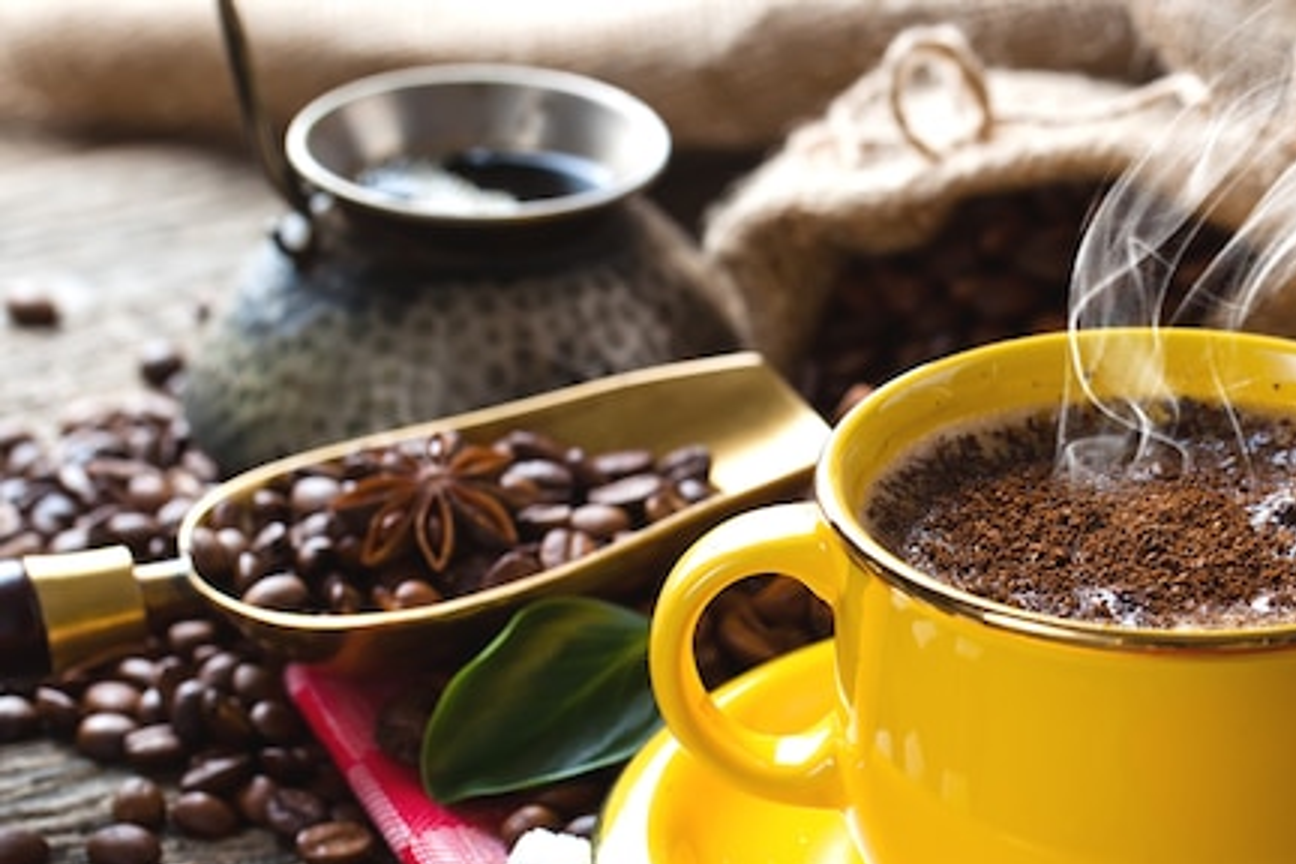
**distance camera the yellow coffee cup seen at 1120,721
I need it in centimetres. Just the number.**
43.0

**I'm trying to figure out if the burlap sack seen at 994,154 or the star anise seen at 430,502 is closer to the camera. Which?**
star anise

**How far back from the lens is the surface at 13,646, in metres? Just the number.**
0.532

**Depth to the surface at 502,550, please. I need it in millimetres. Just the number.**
566

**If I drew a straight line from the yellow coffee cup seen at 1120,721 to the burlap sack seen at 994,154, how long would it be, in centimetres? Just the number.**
24.0

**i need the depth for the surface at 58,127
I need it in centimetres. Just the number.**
83.6

